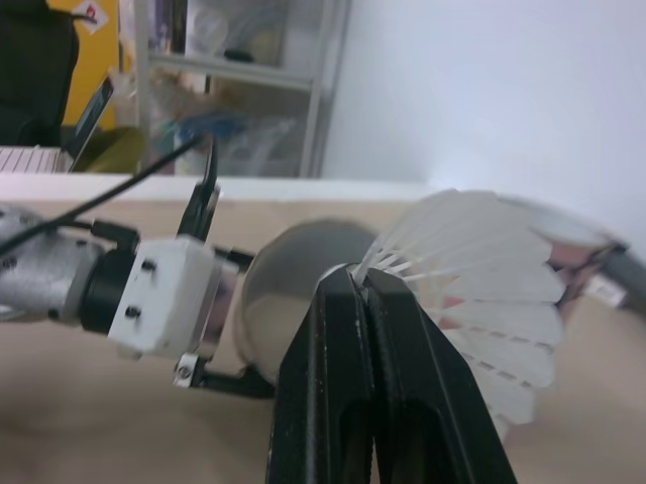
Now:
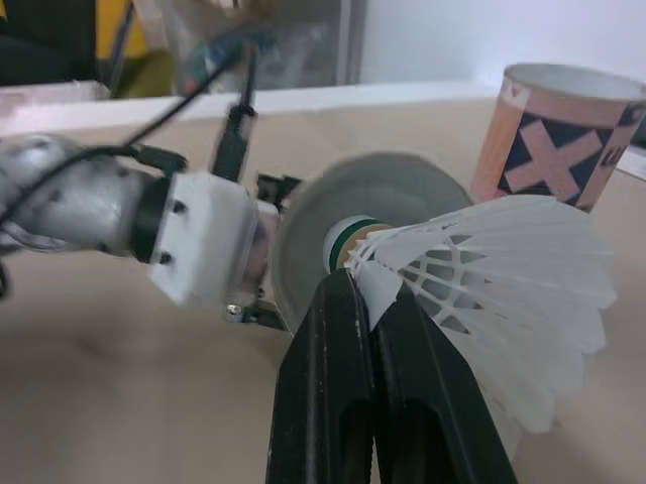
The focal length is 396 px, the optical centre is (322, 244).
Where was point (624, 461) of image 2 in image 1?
out of view
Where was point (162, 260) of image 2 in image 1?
moved
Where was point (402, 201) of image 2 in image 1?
hidden
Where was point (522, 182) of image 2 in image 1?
hidden
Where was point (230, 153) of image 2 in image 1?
moved
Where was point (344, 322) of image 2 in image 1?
on the gripper
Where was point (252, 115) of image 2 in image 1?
moved
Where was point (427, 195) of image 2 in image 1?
hidden
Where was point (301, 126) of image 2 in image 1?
[266, 217]
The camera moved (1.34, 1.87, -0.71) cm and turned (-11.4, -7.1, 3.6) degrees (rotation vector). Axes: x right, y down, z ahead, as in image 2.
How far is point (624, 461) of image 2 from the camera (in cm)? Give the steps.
In image 1: out of view, so can't triangulate
Estimated depth ≈ 19.0 cm
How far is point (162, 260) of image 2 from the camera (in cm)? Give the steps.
In image 1: it moved, so can't triangulate
Estimated depth ≈ 15.7 cm
